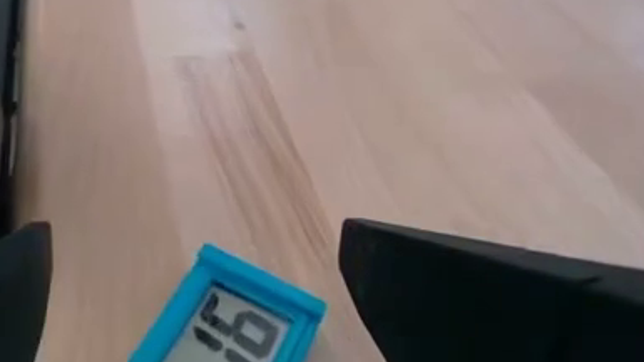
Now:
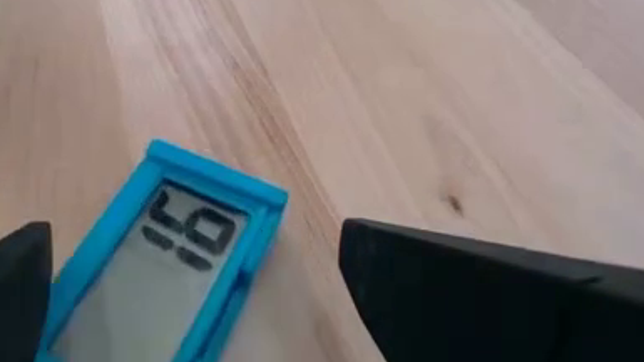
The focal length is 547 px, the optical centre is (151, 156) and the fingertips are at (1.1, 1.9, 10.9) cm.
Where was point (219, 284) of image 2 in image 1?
out of view
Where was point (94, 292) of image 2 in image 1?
out of view
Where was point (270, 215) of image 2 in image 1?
[310, 323]
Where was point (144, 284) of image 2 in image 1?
out of view
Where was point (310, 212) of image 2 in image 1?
[349, 325]
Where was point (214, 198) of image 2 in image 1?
[259, 303]
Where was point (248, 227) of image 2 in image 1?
[290, 333]
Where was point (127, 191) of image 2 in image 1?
[181, 293]
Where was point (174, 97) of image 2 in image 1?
[220, 191]
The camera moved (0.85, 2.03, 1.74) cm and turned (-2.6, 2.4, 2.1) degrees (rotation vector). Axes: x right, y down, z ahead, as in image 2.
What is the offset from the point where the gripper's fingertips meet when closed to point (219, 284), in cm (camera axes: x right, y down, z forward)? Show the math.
In image 1: out of view, so can't triangulate
Estimated depth ≈ 11.1 cm
Right of the camera = (x − centre x) × depth / focal length = (219 − 151) × 11.1 / 547 = 1.4 cm
Down from the camera = (y − centre y) × depth / focal length = (284 − 156) × 11.1 / 547 = 2.6 cm
From the fingertips = (right, down, depth) − fingertips = (1.4, 2.6, 11.1) − (1.1, 1.9, 10.9) = (0.3, 0.7, 0.2) cm
Between the fingers? yes
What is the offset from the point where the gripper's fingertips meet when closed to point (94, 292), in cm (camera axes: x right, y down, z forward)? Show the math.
In image 1: out of view, so can't triangulate
Estimated depth ≈ 11.2 cm
Right of the camera = (x − centre x) × depth / focal length = (94 − 151) × 11.2 / 547 = -1.2 cm
Down from the camera = (y − centre y) × depth / focal length = (292 − 156) × 11.2 / 547 = 2.8 cm
From the fingertips = (right, down, depth) − fingertips = (-1.2, 2.8, 11.2) − (1.1, 1.9, 10.9) = (-2.3, 0.9, 0.3) cm
Between the fingers? maybe
